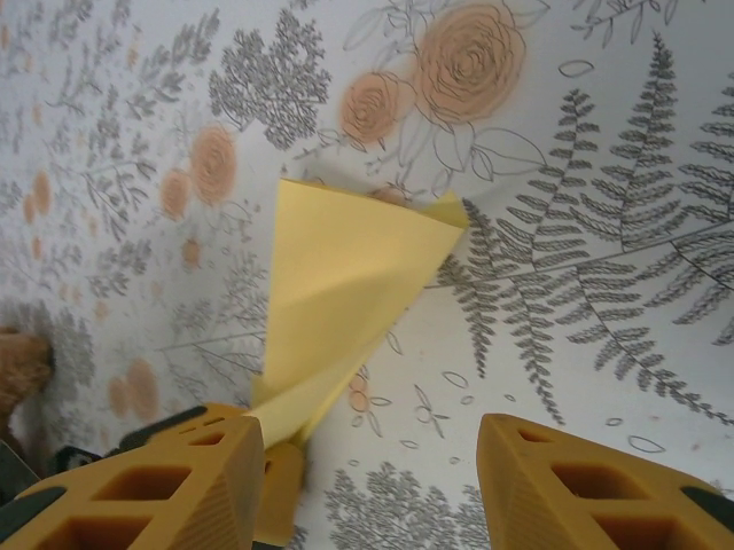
Input: What's the camera's distance to pixel column 260, row 411?
Output: Roughly 19.8 cm
Input: What's the camera's distance to pixel column 520, row 122?
Output: Roughly 14.1 cm
Input: What's the camera's distance to pixel column 483, row 52?
Output: Roughly 14.6 cm
Input: What's the camera's distance to pixel column 492, row 258?
Output: Roughly 15.0 cm
Input: What's the camera's distance to pixel column 547, row 71?
Output: Roughly 13.5 cm
Input: What's the camera's distance to pixel column 156, row 347?
Output: Roughly 29.5 cm
Input: distance from camera to pixel column 179, row 166?
Output: Roughly 26.0 cm
Input: Can you measure pixel column 520, row 122 to pixel column 547, row 71?
Output: Roughly 1.6 cm
